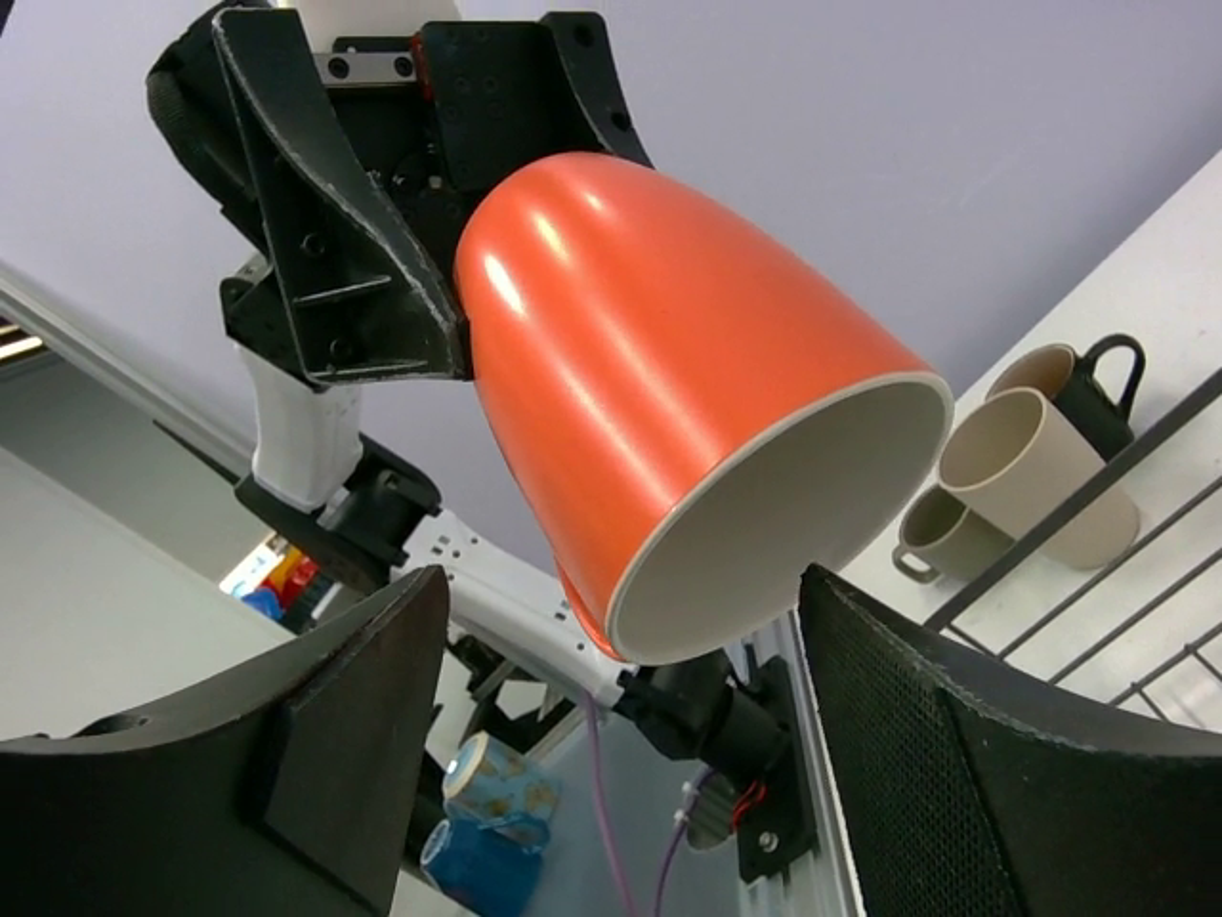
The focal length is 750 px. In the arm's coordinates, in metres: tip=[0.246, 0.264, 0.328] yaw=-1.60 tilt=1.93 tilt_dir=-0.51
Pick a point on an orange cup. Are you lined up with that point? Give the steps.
Orange cup: at (711, 428)
Spot straight below the gripper: (619, 560)
Error right in the image ~ 0.035 m
Error up in the image ~ -0.027 m (measured in the arm's xy plane; from this camera angle, the point appears above the landing spot)
Image right, in the arm's axes = (cos(yaw), sin(yaw)) = (cos(-1.60), sin(-1.60)) = (-0.029, -1.000)
Image up, in the arm's axes = (-sin(yaw), cos(yaw)) = (1.000, -0.029)
Move = error right * image right + error up * image up = 0.035 * (-0.029, -1.000) + (-0.027) * (1.000, -0.029) = (-0.028, -0.034) m
Goal = tip + move = (0.246, 0.264) + (-0.028, -0.034) = (0.218, 0.230) m
Length of the move = sqrt((-0.028)**2 + (-0.034)**2) = 0.044 m
Lined up (within 0.02 m)? 0.044 >= 0.02, so no
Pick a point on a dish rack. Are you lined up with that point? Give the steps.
Dish rack: at (1127, 635)
Spot straight below the gripper: (619, 560)
Error right in the image ~ 0.065 m
Error up in the image ~ 0.232 m (measured in the arm's xy plane; from this camera angle, the point appears below the landing spot)
Image right, in the arm's axes = (cos(yaw), sin(yaw)) = (cos(-1.60), sin(-1.60)) = (-0.029, -1.000)
Image up, in the arm's axes = (-sin(yaw), cos(yaw)) = (1.000, -0.029)
Move = error right * image right + error up * image up = 0.065 * (-0.029, -1.000) + 0.232 * (1.000, -0.029) = (0.230, -0.072) m
Goal = tip + move = (0.246, 0.264) + (0.230, -0.072) = (0.476, 0.192) m
Length of the move = sqrt(0.230**2 + (-0.072)**2) = 0.241 m
Lined up (within 0.02 m)? 0.241 >= 0.02, so no
